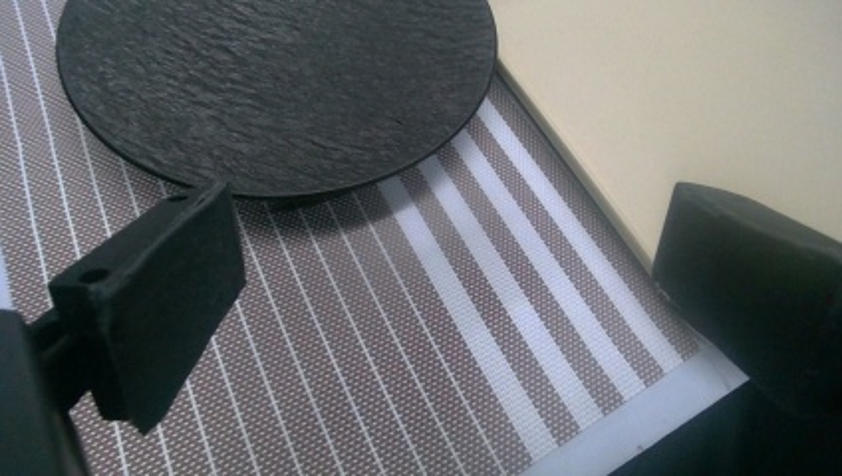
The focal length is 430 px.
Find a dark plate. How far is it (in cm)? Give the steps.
Position in the image: (288, 98)
Endpoints: (70, 99), (481, 99)
Span in the image = 481 - 70 = 411 px
Actual span: about 18.3 cm
Depth = focal length * actual span / span in the image = 430 * 18.3 / 411 = 19.1 cm
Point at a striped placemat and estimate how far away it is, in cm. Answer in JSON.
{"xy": [447, 324], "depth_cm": 18.0}
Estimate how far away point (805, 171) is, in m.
0.23
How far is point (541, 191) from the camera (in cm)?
21.4
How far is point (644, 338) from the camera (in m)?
0.19
